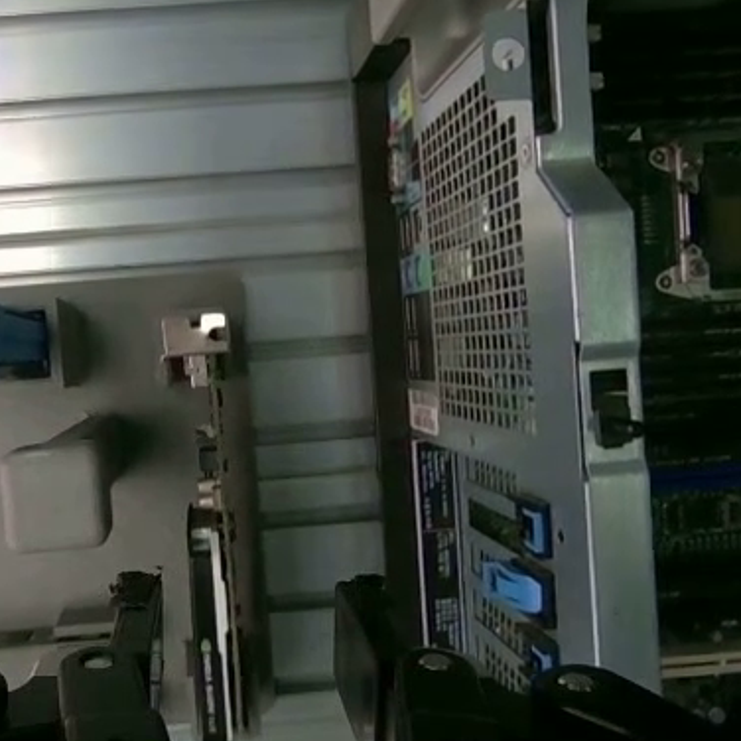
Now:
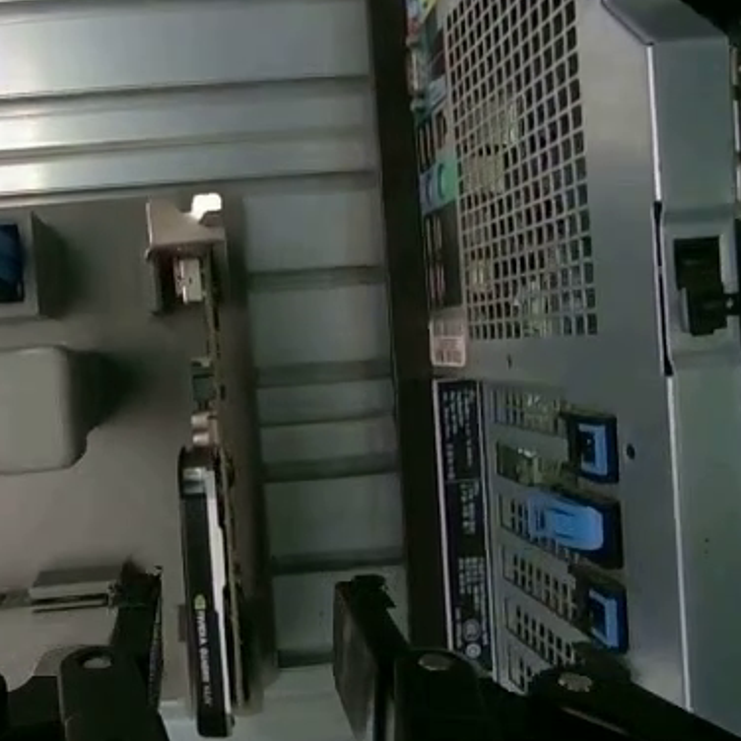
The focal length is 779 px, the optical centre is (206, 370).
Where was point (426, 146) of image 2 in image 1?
[406, 235]
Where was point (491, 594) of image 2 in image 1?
[465, 630]
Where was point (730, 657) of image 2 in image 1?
hidden
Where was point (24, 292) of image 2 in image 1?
[50, 368]
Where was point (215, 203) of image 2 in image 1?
[220, 320]
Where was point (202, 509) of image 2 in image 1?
[207, 563]
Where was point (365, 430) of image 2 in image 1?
[352, 483]
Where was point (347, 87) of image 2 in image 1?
[336, 176]
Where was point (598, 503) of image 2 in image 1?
[536, 575]
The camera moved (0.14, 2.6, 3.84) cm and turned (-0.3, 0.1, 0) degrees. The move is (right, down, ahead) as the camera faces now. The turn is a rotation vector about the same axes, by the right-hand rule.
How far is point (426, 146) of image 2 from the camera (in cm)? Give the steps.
In image 1: (406, 235)
Lens distortion: small
Without the rotation = (406, 235) rotated by (0.3, -0.1, 0) degrees = (405, 231)
Disparity in y = 231 - 146 = 85 px
Pixels from centre = 231 - 370 = -139 px
Depth = (focal length · move down - pixels from centre · move ahead) / disparity = (779 · 2.6 - (-139) · 3.84) / 85 = (2025.4 - (-533.76)) / 85 = 2559.16 / 85 = 30.1 cm
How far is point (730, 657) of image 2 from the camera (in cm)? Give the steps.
In image 1: hidden, so can't triangulate
Depth by eye ≈ 15.8 cm
